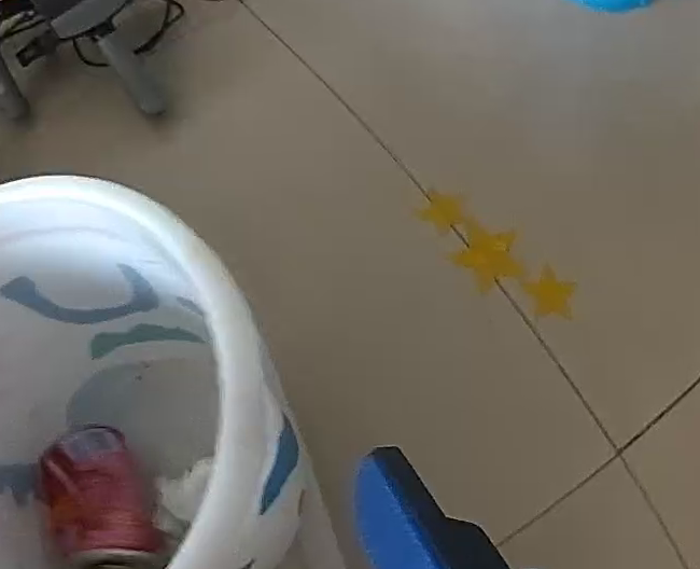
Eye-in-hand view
- distance camera to the point at (68, 328) (inches): 12.5
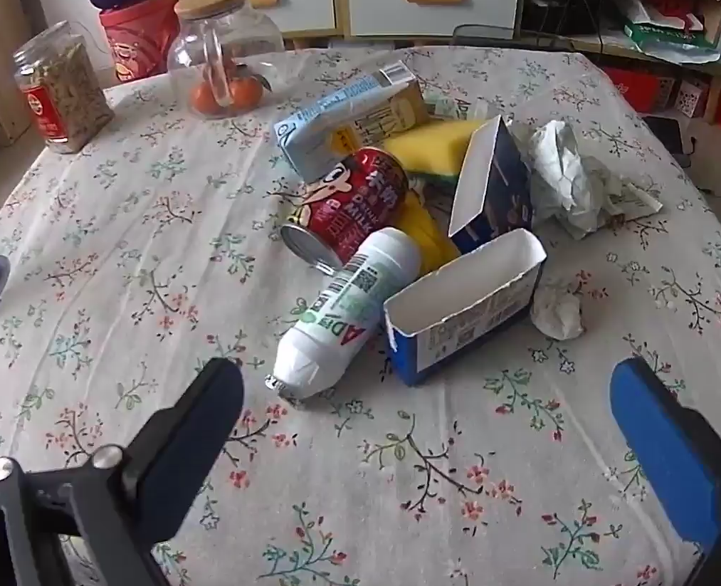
- distance camera to the point at (347, 265) (inches): 9.7
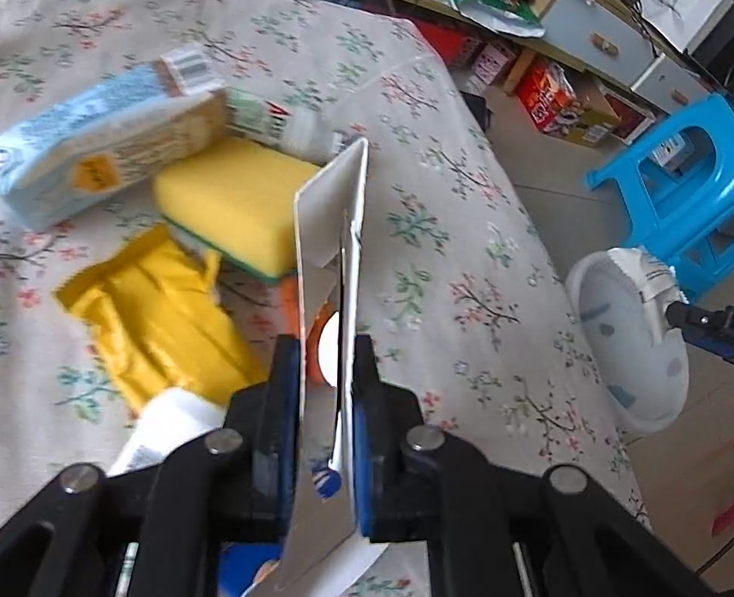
- distance camera to the point at (84, 58) (inches): 9.7
